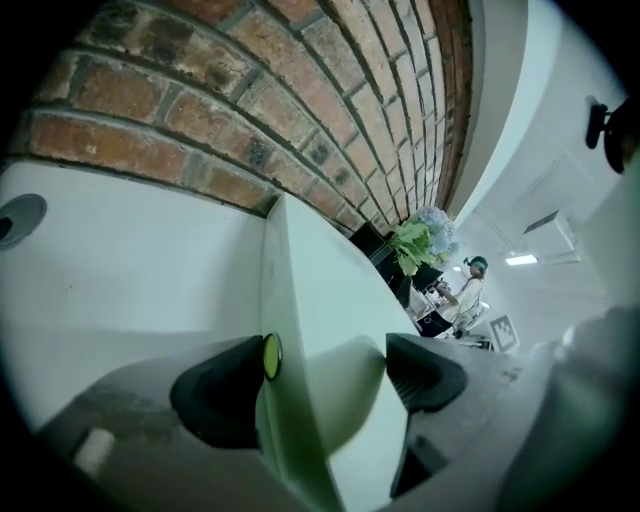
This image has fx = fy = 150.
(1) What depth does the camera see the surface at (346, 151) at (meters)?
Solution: approximately 0.241 meters
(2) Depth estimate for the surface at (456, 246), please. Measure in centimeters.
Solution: approximately 29.3 centimeters
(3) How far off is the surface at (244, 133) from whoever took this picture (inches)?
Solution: approximately 5.5 inches
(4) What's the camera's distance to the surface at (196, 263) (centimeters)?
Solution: approximately 12.0 centimeters
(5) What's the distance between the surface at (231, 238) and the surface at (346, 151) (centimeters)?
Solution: approximately 24.3 centimeters
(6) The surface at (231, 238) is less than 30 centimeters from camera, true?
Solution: yes
